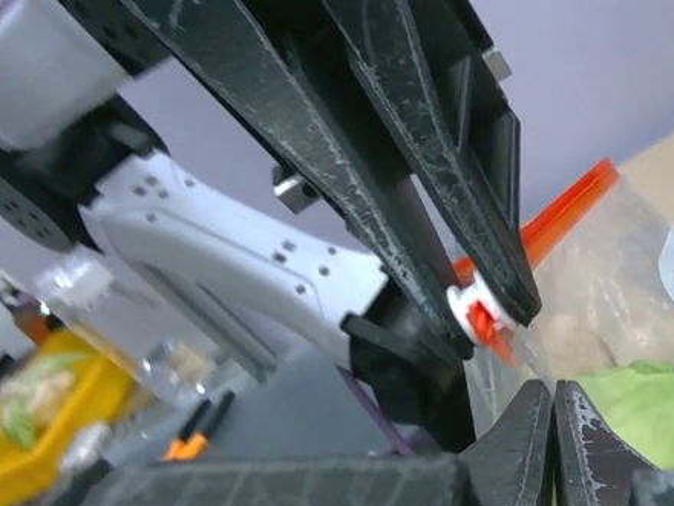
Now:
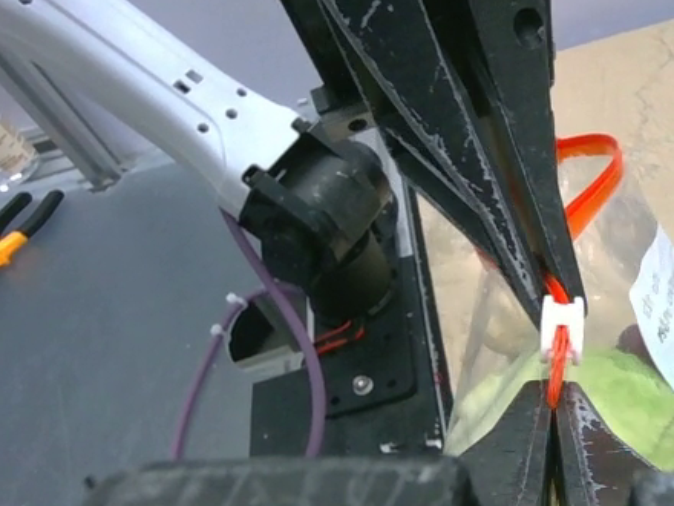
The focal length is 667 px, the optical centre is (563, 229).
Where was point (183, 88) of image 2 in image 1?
[280, 258]
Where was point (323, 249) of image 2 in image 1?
[427, 379]
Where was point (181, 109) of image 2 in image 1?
[280, 277]
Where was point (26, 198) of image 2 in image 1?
[207, 404]
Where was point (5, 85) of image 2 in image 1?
[176, 306]
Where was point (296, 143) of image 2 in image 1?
[385, 285]
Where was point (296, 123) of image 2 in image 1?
[383, 267]
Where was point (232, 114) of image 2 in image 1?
[324, 271]
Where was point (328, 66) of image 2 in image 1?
moved
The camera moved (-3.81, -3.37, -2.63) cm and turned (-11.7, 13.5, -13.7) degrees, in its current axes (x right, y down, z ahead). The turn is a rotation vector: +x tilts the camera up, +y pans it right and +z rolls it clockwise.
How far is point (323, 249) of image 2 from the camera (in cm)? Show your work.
Match in image 1: (427, 379)
Lens distortion: small
Corrected for the turn = (427, 379) rotated by (11.7, -13.5, 13.7) degrees = (239, 190)
Parallax in x = 239 - 323 = -84 px
Pixels from centre = 239 - 563 = -324 px
Depth = (focal length * move right - pixels from centre * move ahead) / parallax = (667 * (-3.81) - (-324) * (-2.63)) / (-84) = (-2541.27 - 852.12) / (-84) = -3393.39 / (-84) = 40.4 cm
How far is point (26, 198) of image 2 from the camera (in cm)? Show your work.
Match in image 1: (207, 404)
Lens distortion: too large to triangulate
Depth: about 65.3 cm
